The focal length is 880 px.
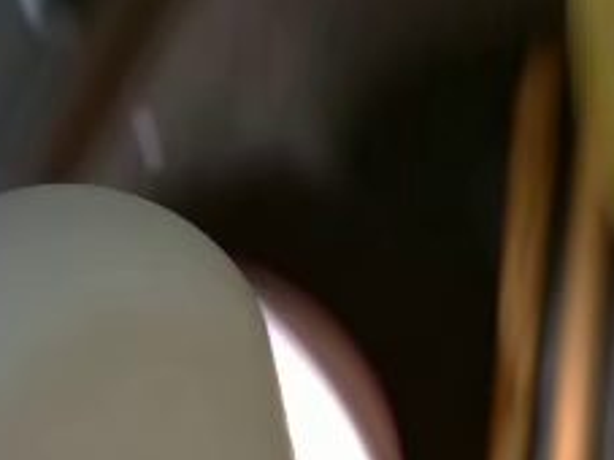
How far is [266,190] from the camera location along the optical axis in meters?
0.211

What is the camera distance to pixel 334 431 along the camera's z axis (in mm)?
177

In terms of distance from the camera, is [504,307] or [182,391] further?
[504,307]

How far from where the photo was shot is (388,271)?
202 millimetres

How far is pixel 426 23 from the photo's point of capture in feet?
0.639

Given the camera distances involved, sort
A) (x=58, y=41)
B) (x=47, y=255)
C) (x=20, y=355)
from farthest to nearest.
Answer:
(x=58, y=41) → (x=47, y=255) → (x=20, y=355)

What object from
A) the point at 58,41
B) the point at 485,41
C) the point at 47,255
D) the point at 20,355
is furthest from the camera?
the point at 58,41

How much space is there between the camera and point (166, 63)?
0.716 ft

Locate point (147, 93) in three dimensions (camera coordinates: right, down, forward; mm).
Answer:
(-40, -34, 221)

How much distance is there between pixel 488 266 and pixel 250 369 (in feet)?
0.352

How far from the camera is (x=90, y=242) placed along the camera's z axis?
0.102 meters

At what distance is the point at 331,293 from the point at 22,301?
0.428ft

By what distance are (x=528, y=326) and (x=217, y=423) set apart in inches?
4.84

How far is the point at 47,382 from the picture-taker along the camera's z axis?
6.9cm

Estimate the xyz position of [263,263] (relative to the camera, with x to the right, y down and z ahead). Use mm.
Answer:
(-11, 8, 213)

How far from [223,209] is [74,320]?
13.4 cm

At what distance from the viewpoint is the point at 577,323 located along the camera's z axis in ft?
0.609

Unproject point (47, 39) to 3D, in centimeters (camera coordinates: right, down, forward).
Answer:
(-6.2, -4.5, 21.0)

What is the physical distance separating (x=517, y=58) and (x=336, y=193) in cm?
5.0

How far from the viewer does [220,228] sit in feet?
0.708

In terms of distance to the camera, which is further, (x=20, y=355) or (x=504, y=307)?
(x=504, y=307)

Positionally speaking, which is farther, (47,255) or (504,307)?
(504,307)
